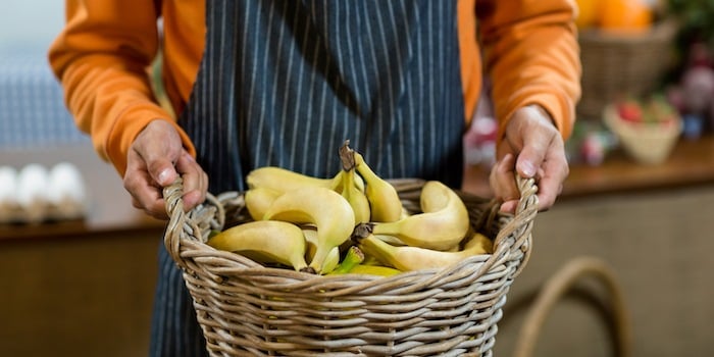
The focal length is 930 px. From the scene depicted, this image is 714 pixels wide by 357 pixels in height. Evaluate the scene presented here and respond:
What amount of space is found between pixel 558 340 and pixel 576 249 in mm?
235

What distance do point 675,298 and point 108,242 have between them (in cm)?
133

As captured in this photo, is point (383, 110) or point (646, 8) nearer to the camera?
point (383, 110)

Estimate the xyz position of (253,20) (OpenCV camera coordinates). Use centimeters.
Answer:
(-11, -17, 102)

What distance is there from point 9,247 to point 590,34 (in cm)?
140

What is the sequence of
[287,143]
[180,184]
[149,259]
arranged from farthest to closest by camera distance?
[149,259] > [287,143] > [180,184]

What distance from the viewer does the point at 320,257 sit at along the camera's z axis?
0.81m

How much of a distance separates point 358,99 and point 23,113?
234 centimetres

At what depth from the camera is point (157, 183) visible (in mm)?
911

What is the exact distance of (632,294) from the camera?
2.21m

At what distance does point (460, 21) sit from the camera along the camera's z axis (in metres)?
1.09

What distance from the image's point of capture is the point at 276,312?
0.75 meters

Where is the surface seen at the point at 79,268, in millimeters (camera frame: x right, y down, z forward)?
(-576, 187, 1934)

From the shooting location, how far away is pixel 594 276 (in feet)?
7.18

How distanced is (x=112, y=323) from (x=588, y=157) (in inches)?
45.3

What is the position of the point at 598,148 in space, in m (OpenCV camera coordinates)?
(0.57, -0.07, 2.22)

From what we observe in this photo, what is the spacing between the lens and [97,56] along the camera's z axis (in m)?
1.09

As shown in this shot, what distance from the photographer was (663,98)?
236 cm

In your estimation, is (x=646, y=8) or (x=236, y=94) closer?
(x=236, y=94)

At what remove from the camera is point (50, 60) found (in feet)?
3.72

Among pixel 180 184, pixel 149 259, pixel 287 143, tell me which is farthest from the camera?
pixel 149 259

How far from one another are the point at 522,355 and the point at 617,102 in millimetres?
710
